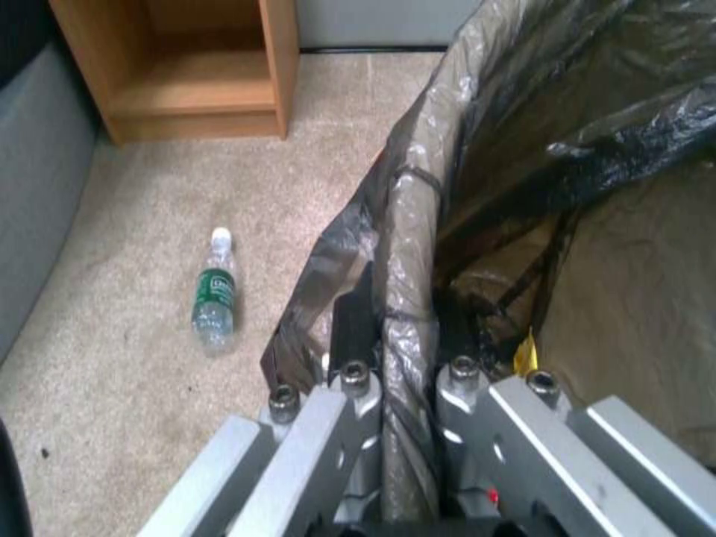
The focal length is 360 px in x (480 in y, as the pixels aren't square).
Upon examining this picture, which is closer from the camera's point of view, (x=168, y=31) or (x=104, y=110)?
(x=104, y=110)

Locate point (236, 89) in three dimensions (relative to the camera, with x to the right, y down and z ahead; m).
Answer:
(-0.277, -0.307, 0.831)

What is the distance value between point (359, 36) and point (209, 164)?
20.37 inches

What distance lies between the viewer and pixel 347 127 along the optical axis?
850 mm

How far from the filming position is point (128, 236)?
66.6 centimetres

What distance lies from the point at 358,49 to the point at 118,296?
78.0 cm

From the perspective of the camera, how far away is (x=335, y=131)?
0.842 meters

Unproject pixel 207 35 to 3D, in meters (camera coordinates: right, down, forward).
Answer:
(-0.400, -0.463, 0.965)

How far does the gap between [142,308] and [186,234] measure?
0.435 ft

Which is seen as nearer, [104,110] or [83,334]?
[83,334]

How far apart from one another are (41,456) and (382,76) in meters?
0.892

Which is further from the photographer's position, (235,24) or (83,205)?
(235,24)

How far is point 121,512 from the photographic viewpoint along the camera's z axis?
42.6 centimetres

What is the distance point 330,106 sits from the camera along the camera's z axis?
900 mm

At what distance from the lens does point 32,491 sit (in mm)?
440

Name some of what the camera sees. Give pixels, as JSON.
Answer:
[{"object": "bag liner", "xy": [406, 246]}]

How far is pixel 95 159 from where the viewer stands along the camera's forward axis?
0.778 m

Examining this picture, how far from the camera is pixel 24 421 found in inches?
19.08
